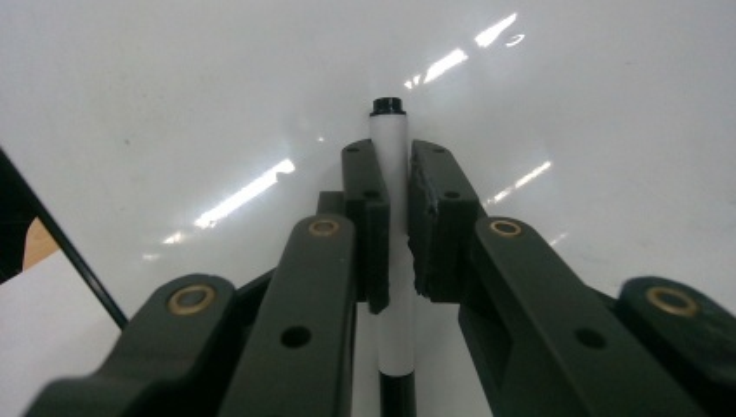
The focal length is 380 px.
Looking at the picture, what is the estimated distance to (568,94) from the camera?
116 mm

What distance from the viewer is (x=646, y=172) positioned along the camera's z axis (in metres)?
0.119

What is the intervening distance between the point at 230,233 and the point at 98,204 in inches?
1.45

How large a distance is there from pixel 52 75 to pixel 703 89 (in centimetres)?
19.4

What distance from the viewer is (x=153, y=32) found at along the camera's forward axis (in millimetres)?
104

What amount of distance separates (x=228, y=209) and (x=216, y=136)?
0.021 m

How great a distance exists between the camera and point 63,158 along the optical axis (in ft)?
0.336

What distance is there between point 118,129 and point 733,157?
0.188 metres

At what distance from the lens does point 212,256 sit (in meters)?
0.108

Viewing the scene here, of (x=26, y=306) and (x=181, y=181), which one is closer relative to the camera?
(x=181, y=181)

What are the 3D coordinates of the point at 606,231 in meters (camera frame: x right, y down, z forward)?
(0.075, 0.007, 0.118)

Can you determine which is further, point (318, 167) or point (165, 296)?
point (318, 167)

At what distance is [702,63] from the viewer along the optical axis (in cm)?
11.9

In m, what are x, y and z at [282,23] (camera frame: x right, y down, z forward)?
(-0.025, -0.053, 0.107)

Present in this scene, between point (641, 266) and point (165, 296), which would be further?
point (641, 266)

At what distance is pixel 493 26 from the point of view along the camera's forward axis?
113 mm

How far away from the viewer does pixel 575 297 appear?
0.060m
